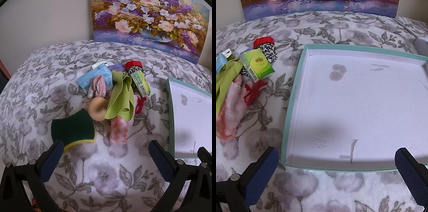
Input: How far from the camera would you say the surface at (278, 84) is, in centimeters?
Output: About 26.5 centimetres.
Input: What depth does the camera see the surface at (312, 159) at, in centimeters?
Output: About 19.3 centimetres.
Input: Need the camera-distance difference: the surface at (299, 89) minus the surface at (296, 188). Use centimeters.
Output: About 7.1 centimetres.
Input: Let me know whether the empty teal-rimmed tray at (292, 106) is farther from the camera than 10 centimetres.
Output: Yep.
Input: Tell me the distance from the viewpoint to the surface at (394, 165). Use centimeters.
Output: About 17.7 centimetres.
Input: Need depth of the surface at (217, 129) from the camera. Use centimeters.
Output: About 17.6 centimetres.
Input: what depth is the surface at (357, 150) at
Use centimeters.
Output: About 19.4 centimetres.
